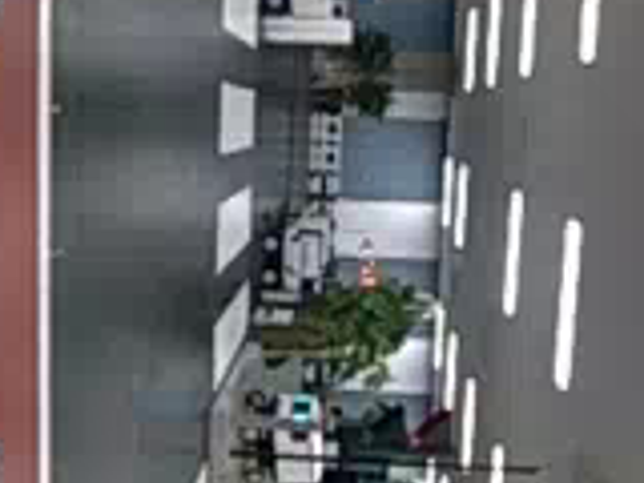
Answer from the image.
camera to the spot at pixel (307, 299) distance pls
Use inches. 378.2 inches.
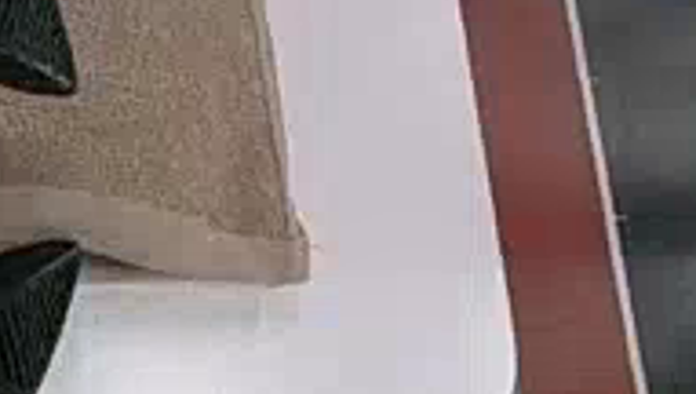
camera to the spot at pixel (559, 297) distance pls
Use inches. 95.7 inches.
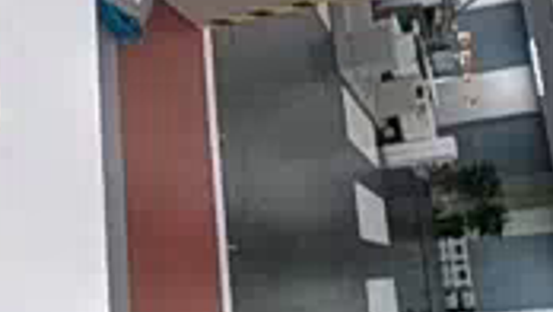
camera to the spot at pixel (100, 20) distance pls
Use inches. 87.4 inches.
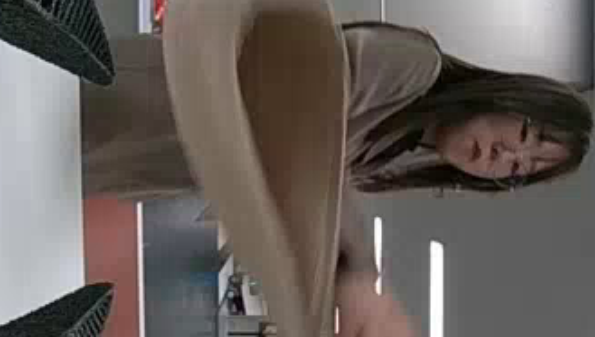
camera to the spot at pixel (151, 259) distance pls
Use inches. 124.7 inches.
